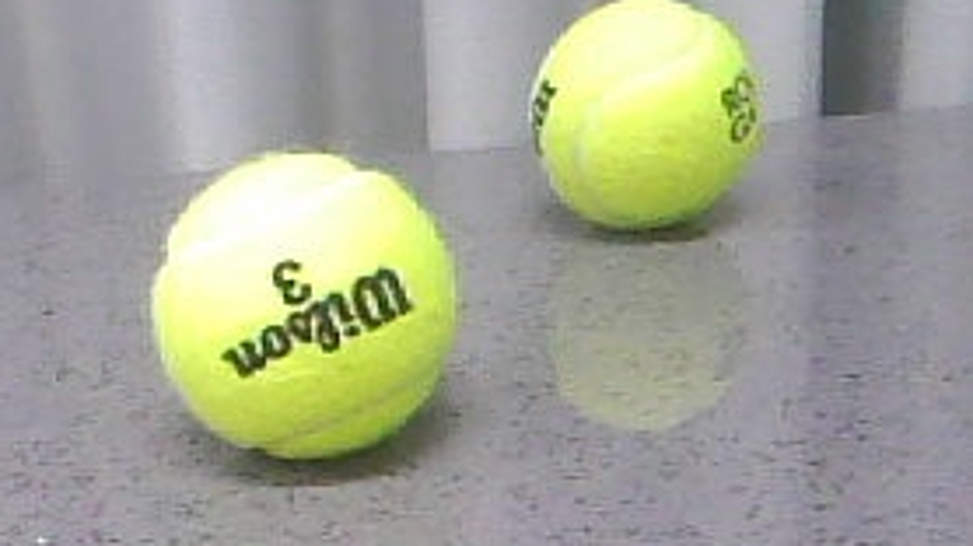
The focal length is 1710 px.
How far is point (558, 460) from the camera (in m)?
0.381
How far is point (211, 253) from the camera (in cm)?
36.9
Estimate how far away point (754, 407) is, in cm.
39.8
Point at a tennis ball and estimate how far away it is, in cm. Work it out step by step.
Position in the image: (642, 96)
Edge pixels: (530, 112), (757, 112)
Size in pixels = 757 - 530 = 227 px
Physical size ≈ 6.6 cm
Depth = focal length * physical size / size in pixels = 1710 * 6.6 / 227 = 49.7 cm
